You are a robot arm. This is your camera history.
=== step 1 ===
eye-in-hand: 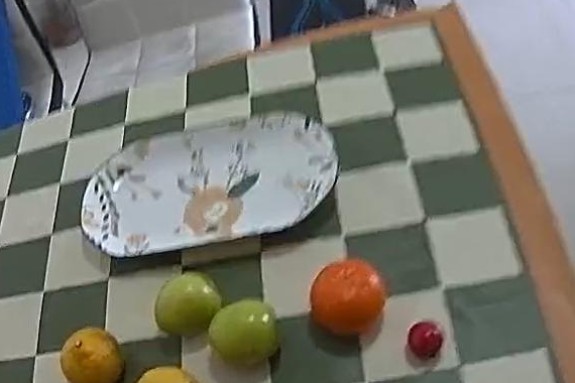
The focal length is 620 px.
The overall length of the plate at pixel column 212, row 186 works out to 0.29 metres.
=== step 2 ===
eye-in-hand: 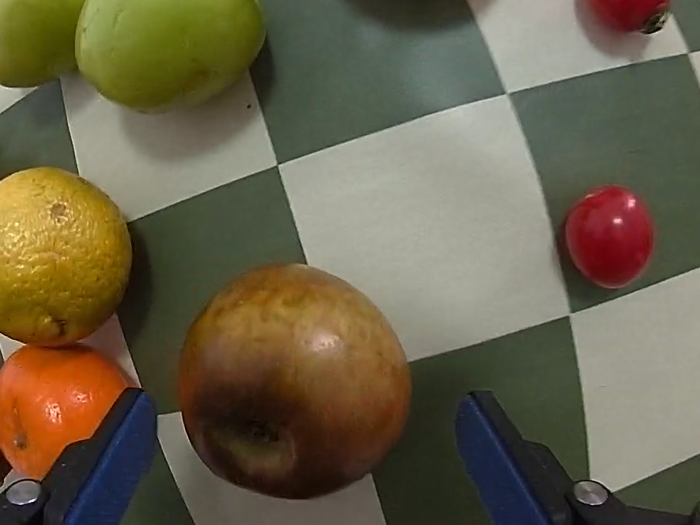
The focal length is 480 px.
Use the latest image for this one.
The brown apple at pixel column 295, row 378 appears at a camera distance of 0.10 metres.
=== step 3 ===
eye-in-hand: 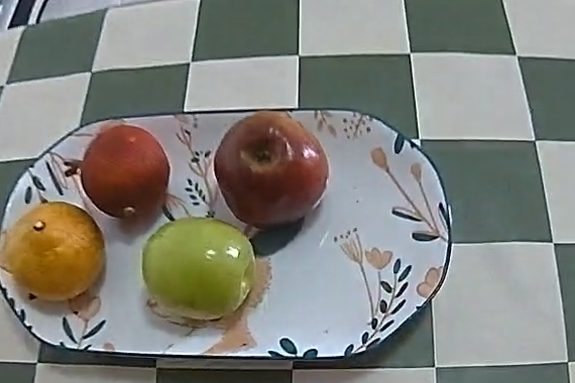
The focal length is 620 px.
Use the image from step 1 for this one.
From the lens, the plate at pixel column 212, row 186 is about 0.68 metres away.
